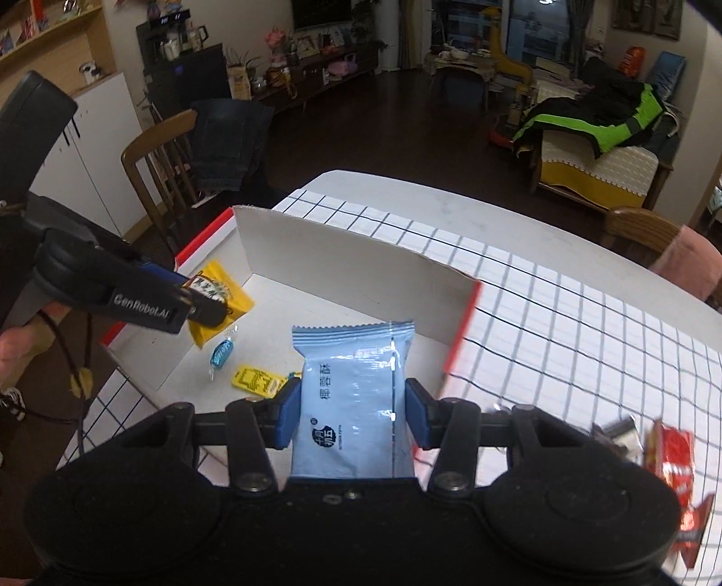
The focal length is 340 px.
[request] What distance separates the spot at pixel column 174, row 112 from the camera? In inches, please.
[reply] 62.7
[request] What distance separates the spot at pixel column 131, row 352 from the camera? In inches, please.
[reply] 10.8
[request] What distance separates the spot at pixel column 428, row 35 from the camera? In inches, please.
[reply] 131.6
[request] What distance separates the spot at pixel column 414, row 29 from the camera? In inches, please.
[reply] 127.5
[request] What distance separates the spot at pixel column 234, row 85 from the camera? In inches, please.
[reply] 76.1
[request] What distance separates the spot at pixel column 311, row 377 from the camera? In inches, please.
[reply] 5.5
